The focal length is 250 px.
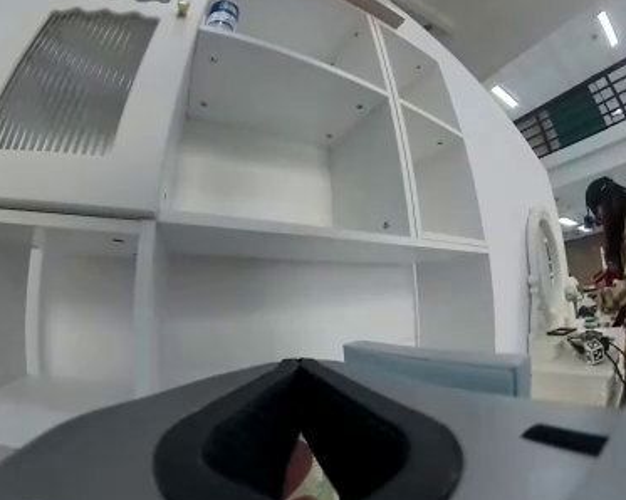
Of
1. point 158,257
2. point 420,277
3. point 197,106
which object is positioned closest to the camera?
point 158,257

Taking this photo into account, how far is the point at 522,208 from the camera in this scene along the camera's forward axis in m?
1.272

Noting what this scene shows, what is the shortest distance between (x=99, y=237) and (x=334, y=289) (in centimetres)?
50.9

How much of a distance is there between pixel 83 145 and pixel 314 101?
1.421ft

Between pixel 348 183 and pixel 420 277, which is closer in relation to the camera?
pixel 348 183

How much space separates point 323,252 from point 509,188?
4.445ft

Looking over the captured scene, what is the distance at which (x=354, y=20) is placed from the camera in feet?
1.757

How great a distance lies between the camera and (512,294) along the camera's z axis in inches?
41.05

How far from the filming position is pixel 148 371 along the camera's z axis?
0.206 metres

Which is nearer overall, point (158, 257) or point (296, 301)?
point (158, 257)

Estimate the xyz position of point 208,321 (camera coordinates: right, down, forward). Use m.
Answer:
(-0.209, 0.148, 0.481)

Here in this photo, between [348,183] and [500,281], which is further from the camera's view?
[500,281]

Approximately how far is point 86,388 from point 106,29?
0.598 m

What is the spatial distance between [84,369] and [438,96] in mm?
1113

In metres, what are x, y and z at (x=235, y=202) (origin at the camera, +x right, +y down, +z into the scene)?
(-0.169, -0.104, 0.529)

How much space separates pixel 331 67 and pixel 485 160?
1.123 m

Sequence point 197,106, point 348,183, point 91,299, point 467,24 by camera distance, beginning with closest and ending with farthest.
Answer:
point 91,299 < point 197,106 < point 348,183 < point 467,24

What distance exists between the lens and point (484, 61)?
3360 millimetres

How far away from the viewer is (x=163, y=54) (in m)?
0.243

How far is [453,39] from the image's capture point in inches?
138.28

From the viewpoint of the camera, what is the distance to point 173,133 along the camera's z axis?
0.284 m

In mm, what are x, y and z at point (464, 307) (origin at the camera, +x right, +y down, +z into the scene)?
(403, 158, 624)

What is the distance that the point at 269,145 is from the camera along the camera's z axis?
0.585m
